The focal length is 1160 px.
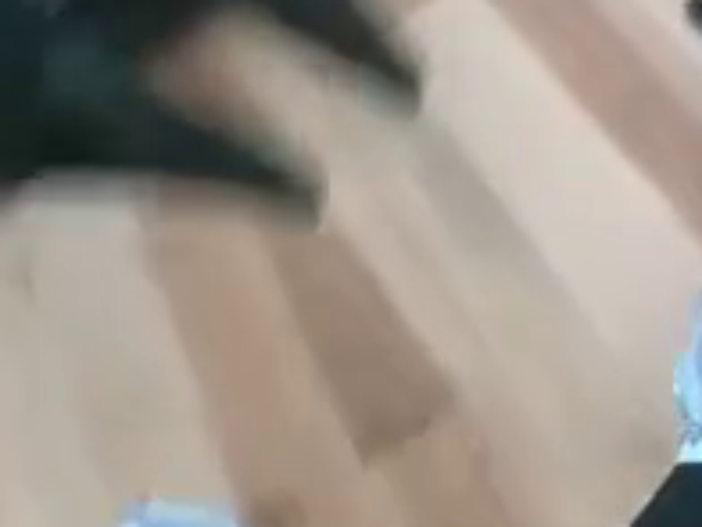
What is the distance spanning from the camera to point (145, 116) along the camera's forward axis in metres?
0.246

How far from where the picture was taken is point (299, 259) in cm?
45.5

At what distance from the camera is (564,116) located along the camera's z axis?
0.427m

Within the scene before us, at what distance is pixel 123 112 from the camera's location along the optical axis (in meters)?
0.248

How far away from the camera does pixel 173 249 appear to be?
0.494 m

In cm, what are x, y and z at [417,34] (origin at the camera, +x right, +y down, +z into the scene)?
(2.9, -9.5, 49.6)

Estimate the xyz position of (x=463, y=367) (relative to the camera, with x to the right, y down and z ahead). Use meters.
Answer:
(0.038, 0.034, 0.387)

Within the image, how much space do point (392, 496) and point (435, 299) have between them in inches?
2.88

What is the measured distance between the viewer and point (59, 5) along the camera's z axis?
262 mm

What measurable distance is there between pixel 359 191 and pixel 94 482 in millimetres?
142

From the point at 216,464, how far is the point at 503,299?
0.374 feet

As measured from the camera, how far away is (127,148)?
256mm

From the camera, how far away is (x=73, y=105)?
253 millimetres

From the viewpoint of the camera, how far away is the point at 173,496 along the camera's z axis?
1.379 ft

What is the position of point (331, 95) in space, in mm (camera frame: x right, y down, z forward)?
(-6, -69, 501)

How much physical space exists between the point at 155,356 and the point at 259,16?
0.688ft

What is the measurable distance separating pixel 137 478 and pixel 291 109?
0.542 feet

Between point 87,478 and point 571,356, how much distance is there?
0.606 feet
